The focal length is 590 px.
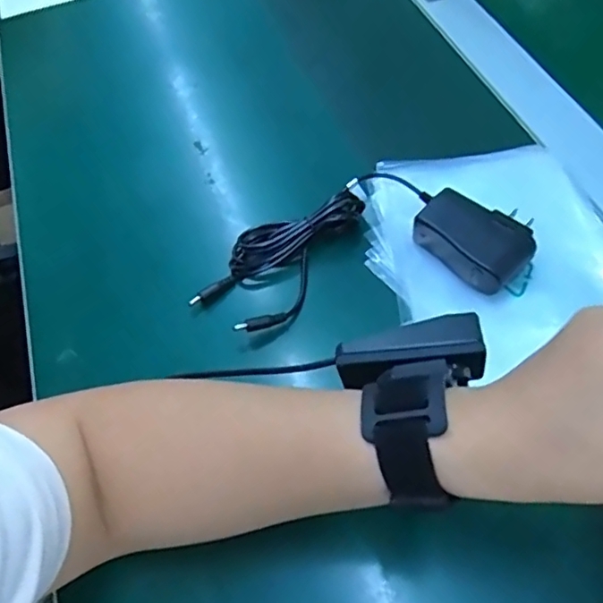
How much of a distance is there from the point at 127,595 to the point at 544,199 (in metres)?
0.367

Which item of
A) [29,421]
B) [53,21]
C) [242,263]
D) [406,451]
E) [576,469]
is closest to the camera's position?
[576,469]

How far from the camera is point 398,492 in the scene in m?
0.234

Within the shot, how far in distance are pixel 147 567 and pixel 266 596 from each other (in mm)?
69

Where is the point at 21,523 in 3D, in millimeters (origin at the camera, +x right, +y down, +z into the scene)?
(-103, 82, 217)

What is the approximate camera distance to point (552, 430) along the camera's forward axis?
206 millimetres

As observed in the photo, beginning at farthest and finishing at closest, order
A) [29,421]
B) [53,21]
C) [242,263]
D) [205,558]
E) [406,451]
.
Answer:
1. [53,21]
2. [242,263]
3. [205,558]
4. [29,421]
5. [406,451]

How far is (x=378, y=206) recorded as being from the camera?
0.442m

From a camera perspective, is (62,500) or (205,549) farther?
(205,549)

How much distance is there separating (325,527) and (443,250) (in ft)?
0.631

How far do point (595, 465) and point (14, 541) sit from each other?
0.208m

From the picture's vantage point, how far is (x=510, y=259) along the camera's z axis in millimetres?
374

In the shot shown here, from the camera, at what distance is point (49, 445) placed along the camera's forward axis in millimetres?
271

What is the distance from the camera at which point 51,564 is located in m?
0.235

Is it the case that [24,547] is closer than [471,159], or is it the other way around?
[24,547]

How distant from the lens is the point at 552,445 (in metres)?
0.208

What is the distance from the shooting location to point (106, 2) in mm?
624

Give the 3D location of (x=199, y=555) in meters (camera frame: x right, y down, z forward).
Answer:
(-0.056, 0.140, 0.325)

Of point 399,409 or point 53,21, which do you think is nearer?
point 399,409

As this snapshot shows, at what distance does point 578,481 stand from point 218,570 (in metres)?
0.204

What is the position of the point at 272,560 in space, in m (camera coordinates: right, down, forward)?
(-0.017, 0.148, 0.337)

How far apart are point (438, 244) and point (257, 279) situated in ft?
0.417

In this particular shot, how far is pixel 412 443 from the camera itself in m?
0.233
